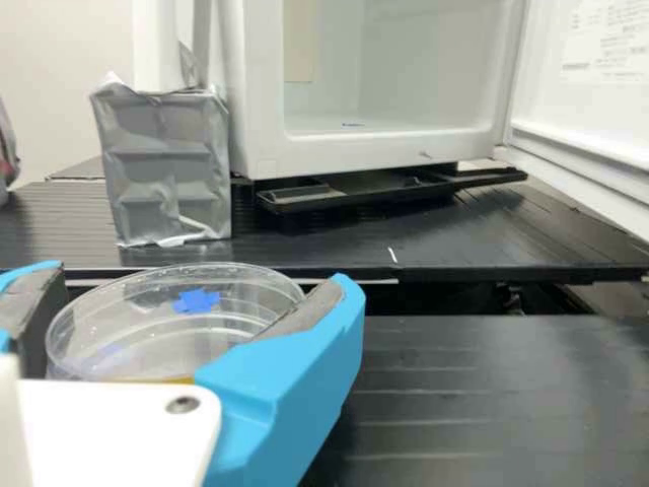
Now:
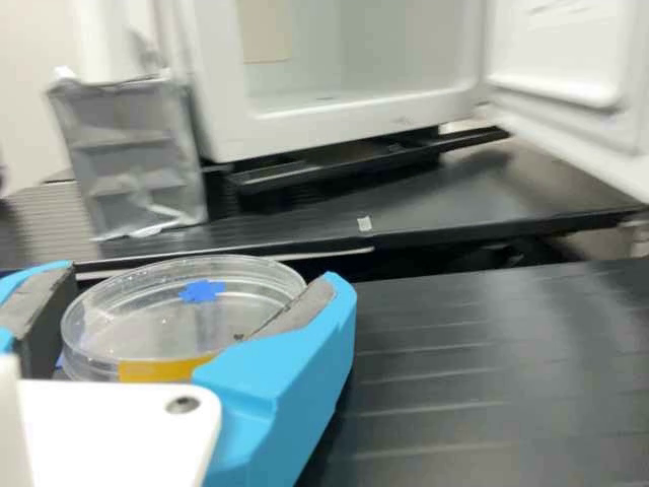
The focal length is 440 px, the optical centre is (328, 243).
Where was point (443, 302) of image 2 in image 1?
[481, 346]
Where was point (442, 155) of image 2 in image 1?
[460, 192]
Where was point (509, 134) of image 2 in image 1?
[528, 177]
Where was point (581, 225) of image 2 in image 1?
[602, 276]
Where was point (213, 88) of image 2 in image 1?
[251, 107]
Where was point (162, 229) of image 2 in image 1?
[186, 241]
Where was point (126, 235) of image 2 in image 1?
[149, 244]
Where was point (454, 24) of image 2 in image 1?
[482, 67]
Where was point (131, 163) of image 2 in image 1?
[165, 173]
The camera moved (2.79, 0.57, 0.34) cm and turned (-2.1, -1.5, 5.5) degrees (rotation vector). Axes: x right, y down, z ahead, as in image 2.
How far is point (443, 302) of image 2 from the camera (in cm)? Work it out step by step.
Same point in image 1: (481, 346)
Lens distortion: small
Corrected for the turn = (481, 346) rotated by (2.1, 1.5, -5.5) degrees = (501, 314)
Shift in x = 501 - 443 = 58 px
Pixels from centre = 501 - 328 = 173 px
Depth = (focal length · move right - pixels from centre · move ahead) / shift = (440 · 2.79 - 173 · 0.34) / 58 = (1227.6 - 58.82) / 58 = 1168.78 / 58 = 20.2 cm
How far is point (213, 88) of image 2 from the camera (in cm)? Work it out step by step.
Same point in image 1: (251, 107)
Lens distortion: small
Corrected for the turn = (251, 107) rotated by (2.1, 1.5, -5.5) degrees = (248, 97)
Shift in x = 248 - 213 = 35 px
Pixels from centre = 248 - 328 = -80 px
Depth = (focal length · move right - pixels from centre · move ahead) / shift = (440 · 2.79 - (-80) · 0.34) / 35 = (1227.6 - (-27.2)) / 35 = 1254.8 / 35 = 35.9 cm
